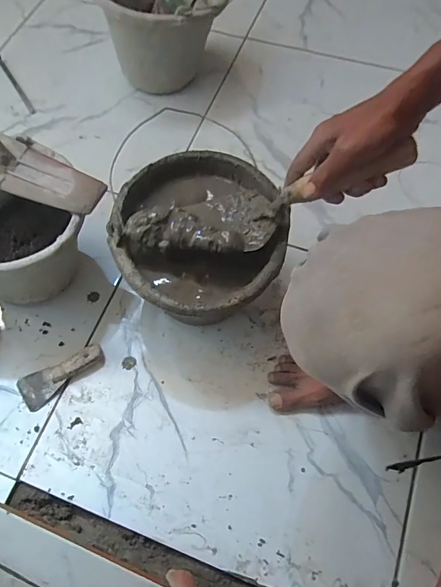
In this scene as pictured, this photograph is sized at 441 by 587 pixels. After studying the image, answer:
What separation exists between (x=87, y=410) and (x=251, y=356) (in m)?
0.259

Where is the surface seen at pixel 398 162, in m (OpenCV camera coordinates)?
(0.179, -0.129, 0.440)

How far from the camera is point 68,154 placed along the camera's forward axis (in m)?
0.786

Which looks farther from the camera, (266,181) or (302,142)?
(302,142)

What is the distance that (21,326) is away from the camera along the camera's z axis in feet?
1.954

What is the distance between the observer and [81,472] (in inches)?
19.46

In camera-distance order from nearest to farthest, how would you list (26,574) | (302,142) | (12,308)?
(26,574) → (12,308) → (302,142)

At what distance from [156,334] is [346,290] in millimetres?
435

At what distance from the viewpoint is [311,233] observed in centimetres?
69.1

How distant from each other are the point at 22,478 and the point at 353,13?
117.8cm

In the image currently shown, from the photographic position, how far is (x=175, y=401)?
0.551m

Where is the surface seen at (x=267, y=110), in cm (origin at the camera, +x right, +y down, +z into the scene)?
(8.8, -35.9, 85.9)

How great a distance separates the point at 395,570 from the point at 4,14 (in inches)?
55.05

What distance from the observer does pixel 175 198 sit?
0.597m

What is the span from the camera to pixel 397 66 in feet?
3.061

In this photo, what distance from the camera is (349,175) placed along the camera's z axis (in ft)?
1.447

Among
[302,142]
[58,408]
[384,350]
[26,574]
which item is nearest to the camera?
[384,350]

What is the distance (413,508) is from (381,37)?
0.962 metres

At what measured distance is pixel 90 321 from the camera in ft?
1.998

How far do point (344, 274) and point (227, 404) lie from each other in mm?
388

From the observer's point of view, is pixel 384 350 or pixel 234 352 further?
pixel 234 352

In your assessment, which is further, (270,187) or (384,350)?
(270,187)

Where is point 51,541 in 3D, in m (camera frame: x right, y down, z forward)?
(-0.201, 0.297, 0.410)
